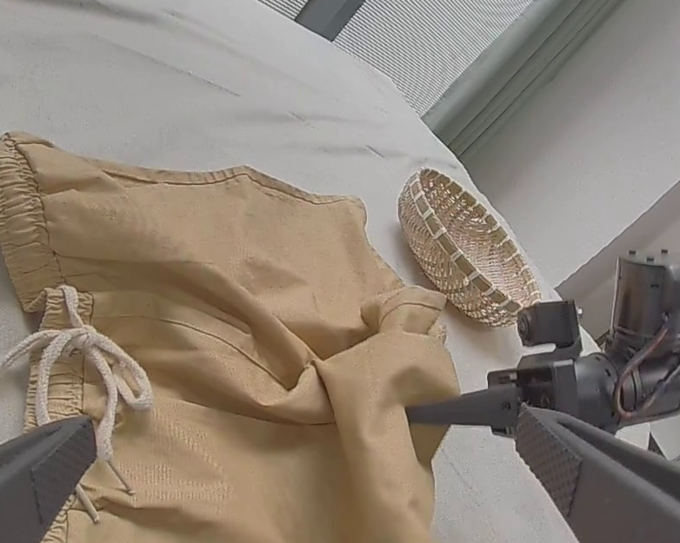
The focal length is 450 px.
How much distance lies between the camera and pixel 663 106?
1.625 meters

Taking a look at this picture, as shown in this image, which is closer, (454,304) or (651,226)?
(454,304)

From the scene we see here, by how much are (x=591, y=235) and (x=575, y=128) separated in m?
0.490

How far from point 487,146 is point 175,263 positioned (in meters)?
2.123

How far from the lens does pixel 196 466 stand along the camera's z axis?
0.234m

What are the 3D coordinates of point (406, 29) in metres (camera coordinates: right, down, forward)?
(0.265, -0.898, 1.528)

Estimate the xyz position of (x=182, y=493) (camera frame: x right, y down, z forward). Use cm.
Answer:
(-7.9, 11.8, 21.8)

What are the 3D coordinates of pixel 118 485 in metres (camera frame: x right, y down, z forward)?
(-0.106, 0.109, 0.199)

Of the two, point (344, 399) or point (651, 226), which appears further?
point (651, 226)

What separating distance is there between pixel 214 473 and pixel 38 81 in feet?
1.202

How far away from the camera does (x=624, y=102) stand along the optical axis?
1731 millimetres

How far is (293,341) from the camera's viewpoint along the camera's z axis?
32.2 cm

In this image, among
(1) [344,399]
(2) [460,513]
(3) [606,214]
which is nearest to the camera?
(1) [344,399]

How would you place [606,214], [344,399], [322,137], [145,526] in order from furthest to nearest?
1. [606,214]
2. [322,137]
3. [344,399]
4. [145,526]

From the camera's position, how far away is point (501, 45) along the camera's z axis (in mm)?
1687

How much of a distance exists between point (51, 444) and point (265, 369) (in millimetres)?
233

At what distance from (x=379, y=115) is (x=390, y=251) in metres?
0.625

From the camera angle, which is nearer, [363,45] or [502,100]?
[363,45]

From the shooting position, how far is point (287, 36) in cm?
104.2

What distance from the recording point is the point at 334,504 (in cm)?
27.8

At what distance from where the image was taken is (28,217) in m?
0.216

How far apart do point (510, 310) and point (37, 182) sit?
1.783 feet

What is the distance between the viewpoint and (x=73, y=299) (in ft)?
0.736
